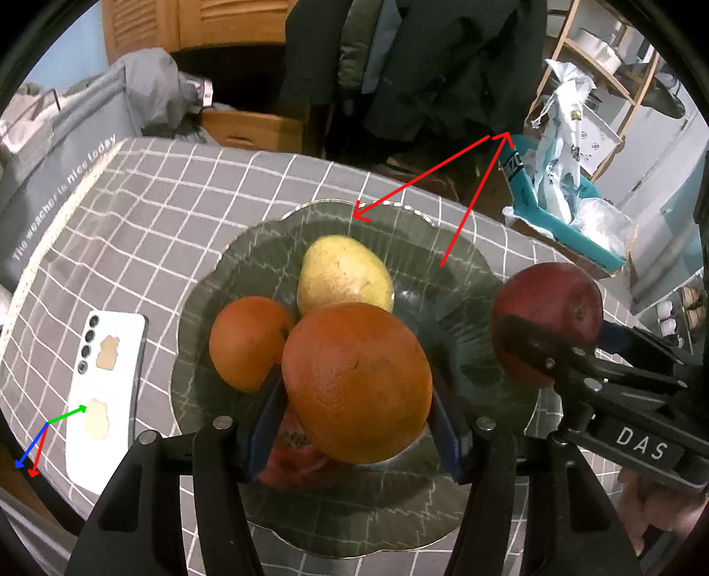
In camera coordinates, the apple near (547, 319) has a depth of 10.4 centimetres.
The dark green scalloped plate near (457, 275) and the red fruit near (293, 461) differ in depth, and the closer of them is the red fruit.
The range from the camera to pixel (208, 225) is 22.6 centimetres.
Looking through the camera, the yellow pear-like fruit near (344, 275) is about 15.5 centimetres away.
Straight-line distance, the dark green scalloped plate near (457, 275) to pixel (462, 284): 0.9 centimetres.
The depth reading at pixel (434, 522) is 14.5 centimetres.
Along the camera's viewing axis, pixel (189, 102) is 43.1 centimetres out.
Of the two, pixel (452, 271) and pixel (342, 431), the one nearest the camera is pixel (342, 431).
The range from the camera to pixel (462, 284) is 20.8 centimetres.
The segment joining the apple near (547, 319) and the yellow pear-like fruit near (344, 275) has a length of 11.2 centimetres.
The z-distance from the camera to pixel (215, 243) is 22.2 centimetres.
